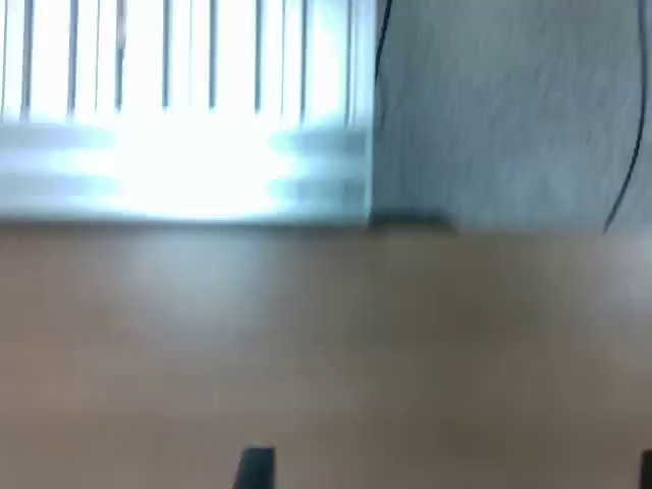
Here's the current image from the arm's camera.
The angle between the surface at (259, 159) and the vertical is 88 degrees.
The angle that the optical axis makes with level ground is 86 degrees.
